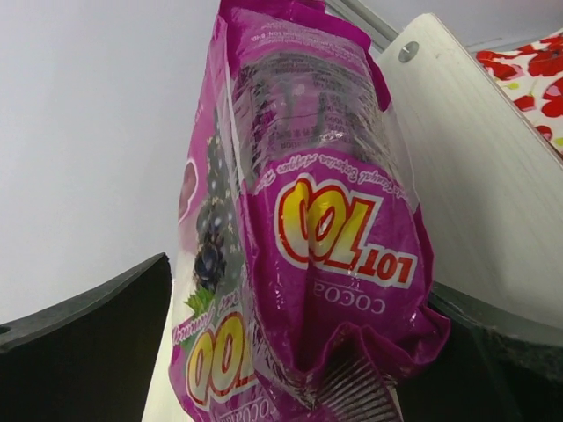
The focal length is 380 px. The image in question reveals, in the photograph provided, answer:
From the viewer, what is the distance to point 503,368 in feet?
0.212

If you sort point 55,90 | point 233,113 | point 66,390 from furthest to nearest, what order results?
point 55,90 → point 233,113 → point 66,390

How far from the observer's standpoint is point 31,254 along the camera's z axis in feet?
1.573

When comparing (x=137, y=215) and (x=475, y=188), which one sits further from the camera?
(x=137, y=215)

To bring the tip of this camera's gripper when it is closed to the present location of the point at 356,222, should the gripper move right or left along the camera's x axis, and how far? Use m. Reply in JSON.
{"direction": "right", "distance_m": 0.022}

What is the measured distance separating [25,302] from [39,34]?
33.7cm

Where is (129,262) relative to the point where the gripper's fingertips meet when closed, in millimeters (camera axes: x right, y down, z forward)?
(-214, 54, 391)

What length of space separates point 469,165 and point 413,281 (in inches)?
3.26

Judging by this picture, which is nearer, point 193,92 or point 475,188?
point 475,188

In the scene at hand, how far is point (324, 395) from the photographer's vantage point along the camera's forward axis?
0.090 m

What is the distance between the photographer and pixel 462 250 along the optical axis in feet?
0.469

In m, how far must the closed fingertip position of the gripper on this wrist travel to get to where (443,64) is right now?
0.127

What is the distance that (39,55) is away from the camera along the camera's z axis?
448 millimetres

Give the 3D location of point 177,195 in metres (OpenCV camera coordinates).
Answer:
(-0.154, -0.023, 0.557)

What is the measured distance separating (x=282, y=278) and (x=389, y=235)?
2.8cm

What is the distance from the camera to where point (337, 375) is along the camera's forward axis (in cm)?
8.8

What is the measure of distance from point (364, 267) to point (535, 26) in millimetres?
619

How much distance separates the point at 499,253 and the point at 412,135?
7.6 centimetres

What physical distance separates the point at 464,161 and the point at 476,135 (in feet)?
0.037

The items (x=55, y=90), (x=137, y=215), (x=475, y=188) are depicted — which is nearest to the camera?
(x=475, y=188)

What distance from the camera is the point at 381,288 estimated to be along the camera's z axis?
0.296 ft

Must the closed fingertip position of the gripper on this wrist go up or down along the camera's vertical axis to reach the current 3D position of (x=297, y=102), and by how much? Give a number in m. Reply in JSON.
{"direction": "up", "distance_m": 0.049}

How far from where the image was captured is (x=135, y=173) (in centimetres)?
52.4

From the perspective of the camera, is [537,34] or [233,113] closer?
[233,113]

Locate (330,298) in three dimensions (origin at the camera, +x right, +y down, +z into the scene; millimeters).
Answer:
(11, 21, 89)

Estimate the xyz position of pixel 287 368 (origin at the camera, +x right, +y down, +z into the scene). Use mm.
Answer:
(1, 35, 84)

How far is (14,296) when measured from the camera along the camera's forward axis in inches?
18.81
